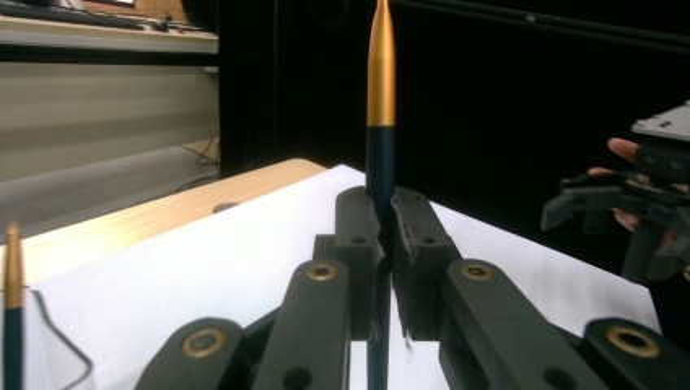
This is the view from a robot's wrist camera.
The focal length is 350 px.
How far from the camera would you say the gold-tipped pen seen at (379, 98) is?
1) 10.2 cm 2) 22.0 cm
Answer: 1) 10.2 cm
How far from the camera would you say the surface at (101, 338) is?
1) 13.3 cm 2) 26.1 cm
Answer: 2) 26.1 cm
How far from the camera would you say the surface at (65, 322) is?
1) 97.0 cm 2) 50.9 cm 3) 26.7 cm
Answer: 3) 26.7 cm
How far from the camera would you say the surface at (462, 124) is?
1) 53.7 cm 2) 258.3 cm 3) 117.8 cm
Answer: 3) 117.8 cm
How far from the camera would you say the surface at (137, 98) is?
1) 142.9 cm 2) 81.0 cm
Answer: 1) 142.9 cm
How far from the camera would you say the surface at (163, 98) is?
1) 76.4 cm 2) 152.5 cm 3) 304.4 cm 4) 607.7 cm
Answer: 2) 152.5 cm
